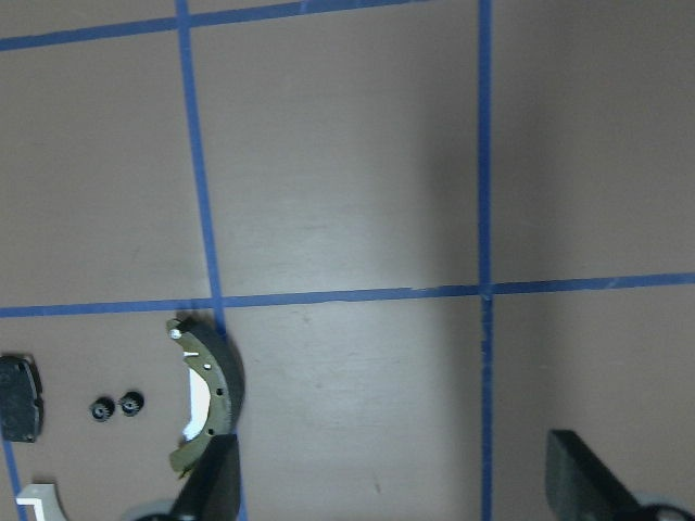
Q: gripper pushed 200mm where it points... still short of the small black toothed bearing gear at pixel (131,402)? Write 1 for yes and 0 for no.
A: 1
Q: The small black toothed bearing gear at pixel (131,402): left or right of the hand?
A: left
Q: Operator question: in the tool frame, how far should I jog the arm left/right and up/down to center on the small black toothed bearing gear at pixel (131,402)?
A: left 222mm, down 111mm
